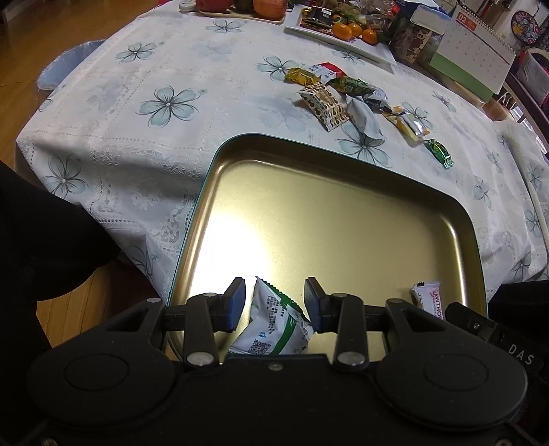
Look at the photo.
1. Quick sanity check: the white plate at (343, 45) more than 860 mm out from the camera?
no
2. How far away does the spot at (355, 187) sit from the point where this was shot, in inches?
10.6 in
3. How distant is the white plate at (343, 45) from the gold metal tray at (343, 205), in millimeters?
401 mm
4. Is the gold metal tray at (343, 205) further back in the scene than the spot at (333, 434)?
yes
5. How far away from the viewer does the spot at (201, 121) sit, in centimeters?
27.0 cm
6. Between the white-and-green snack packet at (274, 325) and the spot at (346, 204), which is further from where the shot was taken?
the spot at (346, 204)
